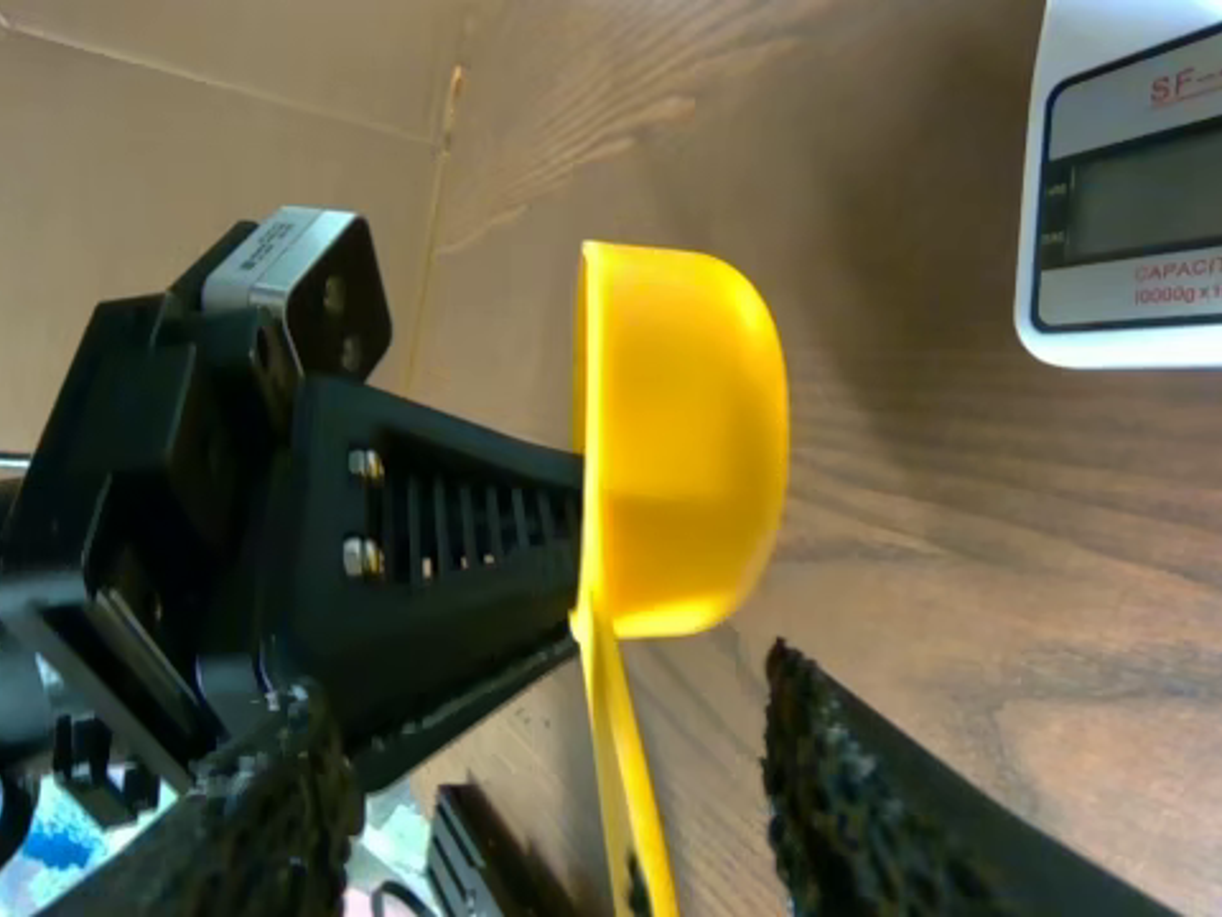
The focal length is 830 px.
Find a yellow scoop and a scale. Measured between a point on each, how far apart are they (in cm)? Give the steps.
Yellow scoop: pixel (681, 370), depth ~ 11.2 cm
Scale: pixel (1185, 156), depth ~ 15.7 cm
Offset in the image plane ~ 11.5 cm
Depth offset = 15.7 - 11.2 = 4.5 cm
Distance = sqrt(offset in the image plane**2 + depth offset**2) = sqrt(11.5**2 + 4.5**2) = 12.3 cm
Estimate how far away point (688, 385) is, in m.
0.11
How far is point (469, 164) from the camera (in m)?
0.77
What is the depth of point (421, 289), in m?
0.86
